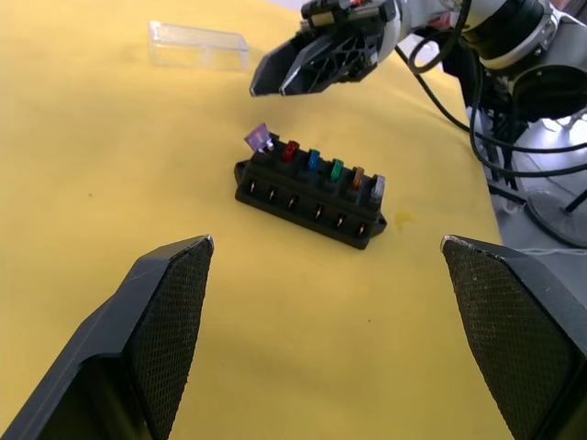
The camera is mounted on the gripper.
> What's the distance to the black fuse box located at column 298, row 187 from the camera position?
23.4 centimeters
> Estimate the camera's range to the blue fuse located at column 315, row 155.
24.2 centimeters
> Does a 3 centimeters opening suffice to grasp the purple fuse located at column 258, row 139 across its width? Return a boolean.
true
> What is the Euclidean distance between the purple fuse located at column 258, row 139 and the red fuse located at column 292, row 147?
2.3 centimeters
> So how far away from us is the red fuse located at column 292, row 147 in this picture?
24.2 centimeters
